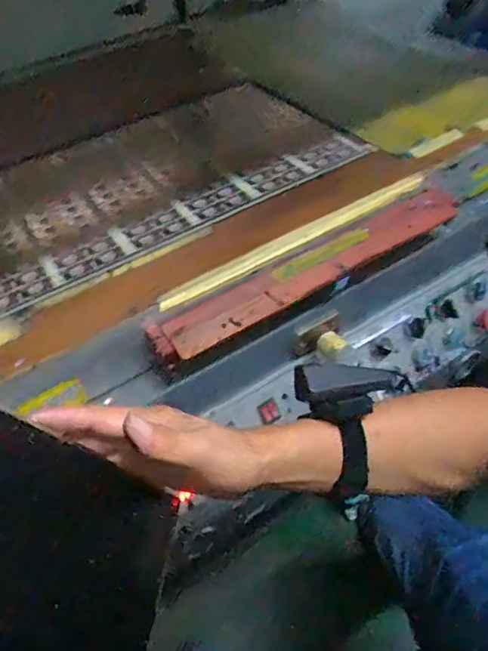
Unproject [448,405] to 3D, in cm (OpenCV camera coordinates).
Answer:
(16.8, 6.6, 42.8)

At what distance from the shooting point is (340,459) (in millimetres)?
384

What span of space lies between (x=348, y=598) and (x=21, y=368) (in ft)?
1.393

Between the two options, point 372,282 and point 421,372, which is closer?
point 372,282

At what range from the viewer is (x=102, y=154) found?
2.307 feet

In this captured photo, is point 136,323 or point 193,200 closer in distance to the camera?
point 136,323

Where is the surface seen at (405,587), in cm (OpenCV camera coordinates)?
(17.8, 28.9, 57.3)

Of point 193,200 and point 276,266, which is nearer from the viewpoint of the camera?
point 276,266

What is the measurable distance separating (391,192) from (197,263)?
0.253 metres

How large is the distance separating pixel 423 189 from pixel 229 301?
299mm

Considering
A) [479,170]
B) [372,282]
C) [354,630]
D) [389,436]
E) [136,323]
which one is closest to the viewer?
[389,436]

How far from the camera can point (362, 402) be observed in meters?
0.385

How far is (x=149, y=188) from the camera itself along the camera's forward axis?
66.5cm

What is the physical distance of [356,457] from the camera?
1.272 ft

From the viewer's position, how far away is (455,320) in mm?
736

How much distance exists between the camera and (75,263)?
0.579 meters

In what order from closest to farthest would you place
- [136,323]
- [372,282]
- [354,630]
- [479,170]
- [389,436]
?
[389,436] < [136,323] < [354,630] < [372,282] < [479,170]

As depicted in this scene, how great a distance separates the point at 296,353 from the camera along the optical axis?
2.073ft

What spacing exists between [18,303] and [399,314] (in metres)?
0.472

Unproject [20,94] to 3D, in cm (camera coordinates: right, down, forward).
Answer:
(-28.7, -29.7, 66.9)

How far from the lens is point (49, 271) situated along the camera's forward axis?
57.4cm

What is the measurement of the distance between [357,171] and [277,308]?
0.271 m

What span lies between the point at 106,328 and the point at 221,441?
213 mm
